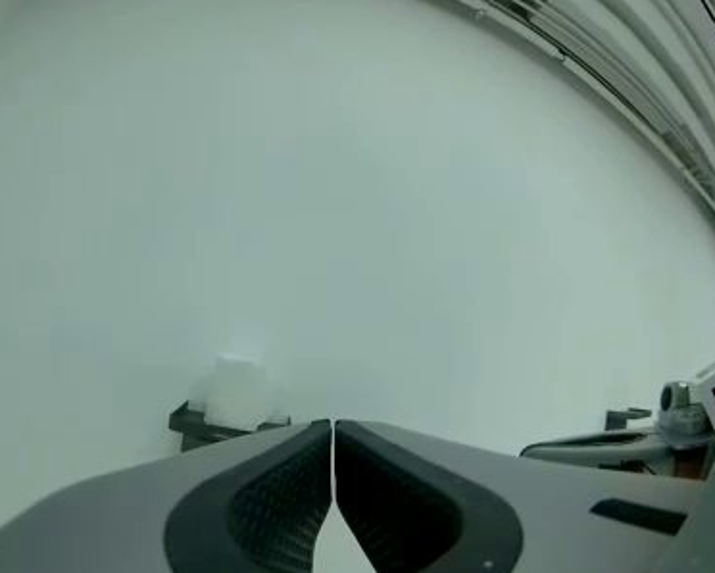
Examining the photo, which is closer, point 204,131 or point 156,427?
point 156,427

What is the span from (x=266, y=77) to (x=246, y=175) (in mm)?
289

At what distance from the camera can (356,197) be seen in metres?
0.589

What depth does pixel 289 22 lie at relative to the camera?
648mm

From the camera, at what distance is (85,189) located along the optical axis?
16.18 inches

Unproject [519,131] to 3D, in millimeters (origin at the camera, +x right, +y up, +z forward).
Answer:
(544, 508, 840)

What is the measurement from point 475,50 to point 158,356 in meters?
1.363

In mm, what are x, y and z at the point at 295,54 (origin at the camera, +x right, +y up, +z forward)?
(-151, 605, 624)

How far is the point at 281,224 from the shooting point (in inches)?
20.76

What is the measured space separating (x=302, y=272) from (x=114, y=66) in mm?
713

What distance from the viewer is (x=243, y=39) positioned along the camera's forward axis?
0.589 metres

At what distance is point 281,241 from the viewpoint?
52.1cm

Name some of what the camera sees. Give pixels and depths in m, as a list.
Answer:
- toilet paper roll (235, 385): 0.448 m
- white wall (291, 147): 0.565 m

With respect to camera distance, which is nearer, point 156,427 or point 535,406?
point 156,427

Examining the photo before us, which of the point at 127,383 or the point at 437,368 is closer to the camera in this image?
the point at 127,383

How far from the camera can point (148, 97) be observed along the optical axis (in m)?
0.483

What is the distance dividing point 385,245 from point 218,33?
72.2cm

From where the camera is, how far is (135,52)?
0.487 m
